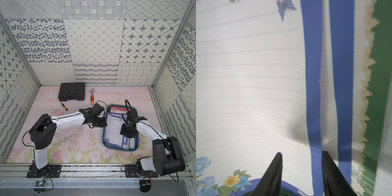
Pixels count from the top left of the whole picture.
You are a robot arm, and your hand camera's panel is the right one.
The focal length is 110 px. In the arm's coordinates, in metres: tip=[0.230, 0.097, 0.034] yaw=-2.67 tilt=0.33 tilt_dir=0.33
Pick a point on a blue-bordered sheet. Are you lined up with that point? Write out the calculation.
Blue-bordered sheet: pixel (230, 76)
Where the gripper would land: (305, 148)
Gap right in the image: about -0.066 m
Gap up in the image: about 0.060 m
Image right, in the arm's axes = (cos(yaw), sin(yaw)) = (cos(-2.67), sin(-2.67)) = (-0.891, -0.454)
Image up, in the arm's axes = (-sin(yaw), cos(yaw)) = (0.454, -0.891)
Move = gap right * image right + gap up * image up = -0.066 * (-0.891, -0.454) + 0.060 * (0.454, -0.891) = (0.086, -0.023) m
Target = tip + move = (0.230, 0.097) + (0.086, -0.023) = (0.316, 0.074) m
Distance to move = sqrt(0.086^2 + (-0.023)^2) = 0.089 m
Lined up (within 0.02 m)? 0.089 >= 0.02, so no
